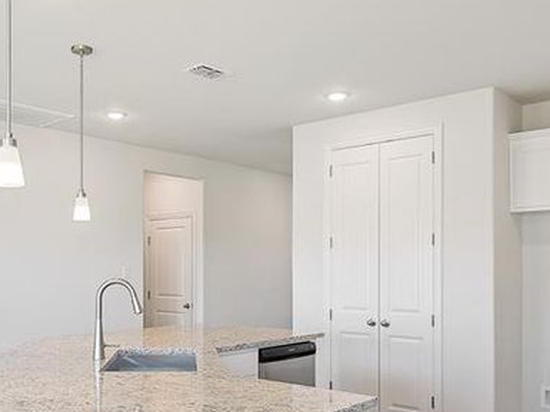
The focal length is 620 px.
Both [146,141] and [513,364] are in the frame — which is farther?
[146,141]

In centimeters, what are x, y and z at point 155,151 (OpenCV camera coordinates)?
(-126, -55, 638)

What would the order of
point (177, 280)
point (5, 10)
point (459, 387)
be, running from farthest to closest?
1. point (177, 280)
2. point (459, 387)
3. point (5, 10)

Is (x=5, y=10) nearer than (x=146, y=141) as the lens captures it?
Yes

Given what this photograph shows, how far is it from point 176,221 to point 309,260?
8.03ft

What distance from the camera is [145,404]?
72.4 inches

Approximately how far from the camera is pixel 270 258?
8.06m

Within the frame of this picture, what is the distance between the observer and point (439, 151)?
4754mm

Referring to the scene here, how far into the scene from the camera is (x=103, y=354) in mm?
2741

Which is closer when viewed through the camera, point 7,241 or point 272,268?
point 7,241

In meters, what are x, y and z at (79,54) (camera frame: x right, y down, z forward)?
(-1.15, -0.88, 3.58)

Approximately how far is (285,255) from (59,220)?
3.61 meters

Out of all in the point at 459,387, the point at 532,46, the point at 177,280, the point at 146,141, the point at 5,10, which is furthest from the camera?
the point at 177,280

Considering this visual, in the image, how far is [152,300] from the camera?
7.40m

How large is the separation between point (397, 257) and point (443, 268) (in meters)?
0.38

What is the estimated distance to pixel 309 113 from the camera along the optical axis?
16.9 feet

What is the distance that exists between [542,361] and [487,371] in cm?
69

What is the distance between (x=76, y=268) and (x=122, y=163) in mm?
1161

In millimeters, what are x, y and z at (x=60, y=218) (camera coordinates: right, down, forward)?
(-1943, 118, 5415)

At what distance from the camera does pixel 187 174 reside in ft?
22.1

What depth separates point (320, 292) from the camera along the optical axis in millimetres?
5250

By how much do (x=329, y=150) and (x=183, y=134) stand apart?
140 centimetres

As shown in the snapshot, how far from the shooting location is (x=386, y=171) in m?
5.01
